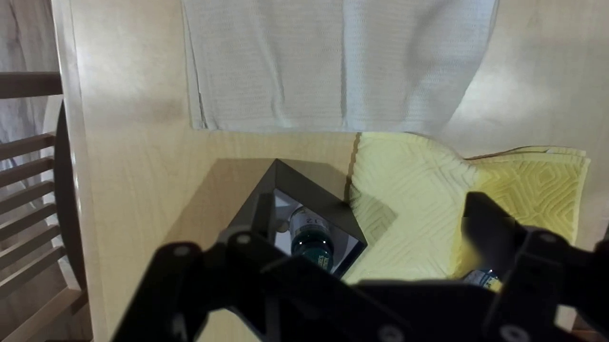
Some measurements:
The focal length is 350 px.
Camera-to-wooden table located at (138,119) range?
A. 42.7 cm
B. 19.6 cm
A.
What is the depth value of the point at (14,75)?
A. 25.3 cm
B. 49.4 cm
B.
Find the distance between the open-topped black box located at (311,190) and the camera.
A. 81.9 cm
B. 42.3 cm
C. 158.7 cm
D. 21.8 cm
B.
Depth estimate for the point at (24,52), please.
A. 116.4 cm
B. 81.6 cm
A.
The point at (122,215): more than 20 cm from the lens or not?
A. Yes
B. No
A.
